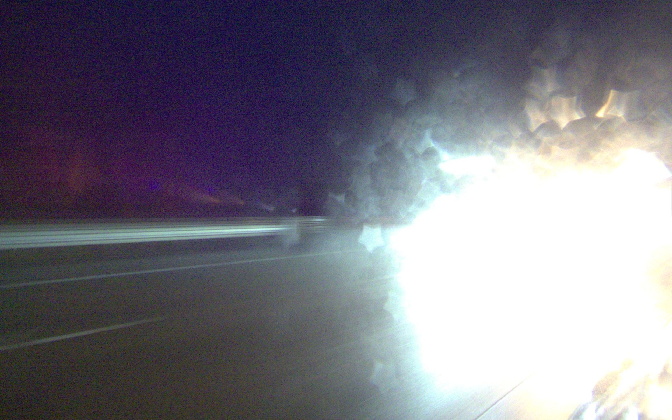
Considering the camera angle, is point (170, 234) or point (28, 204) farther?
point (170, 234)

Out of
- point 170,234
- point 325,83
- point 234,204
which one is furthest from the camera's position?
point 234,204

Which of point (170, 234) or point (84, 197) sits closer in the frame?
point (84, 197)

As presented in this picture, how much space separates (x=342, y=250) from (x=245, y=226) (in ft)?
13.1

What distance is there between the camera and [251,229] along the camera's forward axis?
13.5m

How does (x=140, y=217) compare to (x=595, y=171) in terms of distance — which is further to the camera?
(x=595, y=171)

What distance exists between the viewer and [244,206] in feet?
129

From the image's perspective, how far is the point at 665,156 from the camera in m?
52.4

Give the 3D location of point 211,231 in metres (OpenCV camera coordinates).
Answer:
(-4.31, 0.89, 12.49)

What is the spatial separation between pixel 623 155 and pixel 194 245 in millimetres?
67705

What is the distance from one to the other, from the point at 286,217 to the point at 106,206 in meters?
6.37

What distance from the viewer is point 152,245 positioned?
13.5m

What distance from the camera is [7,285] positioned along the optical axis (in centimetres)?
655

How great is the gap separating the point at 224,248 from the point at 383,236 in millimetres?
8665

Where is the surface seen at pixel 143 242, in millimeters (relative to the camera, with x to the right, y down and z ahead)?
(-5995, 1131, 11072)

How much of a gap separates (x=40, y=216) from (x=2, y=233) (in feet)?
2.82

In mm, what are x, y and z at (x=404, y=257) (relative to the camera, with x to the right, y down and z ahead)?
(2199, 1490, 10426)

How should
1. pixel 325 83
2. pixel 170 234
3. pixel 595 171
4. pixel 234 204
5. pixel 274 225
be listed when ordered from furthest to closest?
pixel 234 204, pixel 595 171, pixel 274 225, pixel 170 234, pixel 325 83

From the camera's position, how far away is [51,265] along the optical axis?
951 cm

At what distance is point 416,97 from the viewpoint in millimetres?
1263

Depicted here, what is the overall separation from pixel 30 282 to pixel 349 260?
7.11 meters

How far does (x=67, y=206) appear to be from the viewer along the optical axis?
994 cm

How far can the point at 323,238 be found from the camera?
1634 cm
